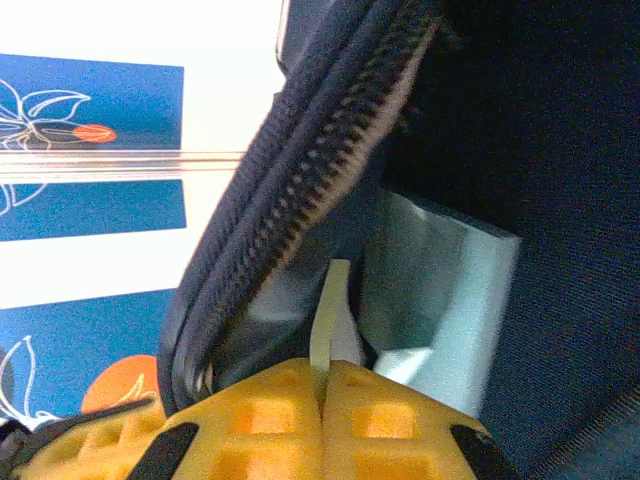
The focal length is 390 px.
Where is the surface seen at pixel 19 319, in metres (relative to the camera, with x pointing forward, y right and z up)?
(0.614, -0.472, -0.126)

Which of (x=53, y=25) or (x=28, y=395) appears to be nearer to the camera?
(x=53, y=25)

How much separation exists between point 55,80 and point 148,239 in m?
0.30

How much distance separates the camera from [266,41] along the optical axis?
0.48 meters

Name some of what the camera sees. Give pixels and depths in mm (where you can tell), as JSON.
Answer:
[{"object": "zip", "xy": [330, 140]}, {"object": "thin pale sheet", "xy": [335, 300], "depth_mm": 95}]

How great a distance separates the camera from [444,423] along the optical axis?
6.3 centimetres

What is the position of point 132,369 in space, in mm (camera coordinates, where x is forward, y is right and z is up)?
(651, -310, -216)

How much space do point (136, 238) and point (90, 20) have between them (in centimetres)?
37.9

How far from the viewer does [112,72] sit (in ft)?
1.60

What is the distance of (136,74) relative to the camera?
19.69 inches

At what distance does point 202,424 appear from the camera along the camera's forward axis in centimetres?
6.3

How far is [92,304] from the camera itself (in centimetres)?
65.2

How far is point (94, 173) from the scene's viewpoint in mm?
687

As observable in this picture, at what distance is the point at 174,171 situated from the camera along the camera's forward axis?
0.74m

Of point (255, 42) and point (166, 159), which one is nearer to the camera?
point (255, 42)

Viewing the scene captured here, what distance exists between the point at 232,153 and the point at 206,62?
28.0cm

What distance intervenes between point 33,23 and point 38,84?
0.11m

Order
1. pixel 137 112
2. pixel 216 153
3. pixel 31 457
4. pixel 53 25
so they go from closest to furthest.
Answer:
pixel 31 457 < pixel 53 25 < pixel 137 112 < pixel 216 153
